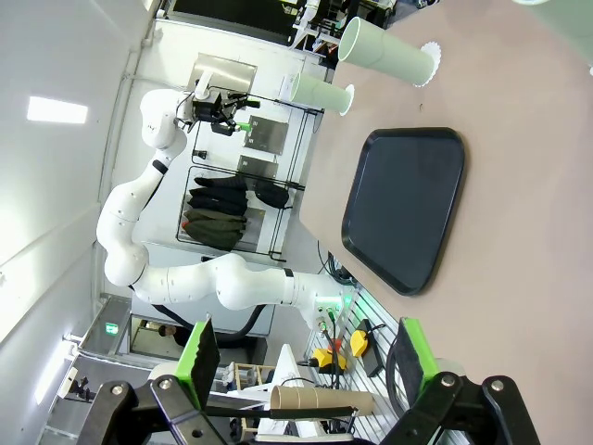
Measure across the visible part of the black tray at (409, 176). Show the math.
Real span ≈ 26.4 cm
Opposite edges: (380, 277), (421, 128)
Apparent span = √((421 − 380)² + (277 − 128)²) = 155 px
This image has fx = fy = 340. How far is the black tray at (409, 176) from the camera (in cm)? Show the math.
Distance = focal length × real span / apparent span = 340 × 26.4 / 155 = 57.9 cm
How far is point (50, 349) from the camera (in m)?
2.769
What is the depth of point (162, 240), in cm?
431.4
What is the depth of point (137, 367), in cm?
318.8
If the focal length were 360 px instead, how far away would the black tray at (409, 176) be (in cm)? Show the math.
Distance = focal length × real span / apparent span = 360 × 26.4 / 155 = 61.3 cm
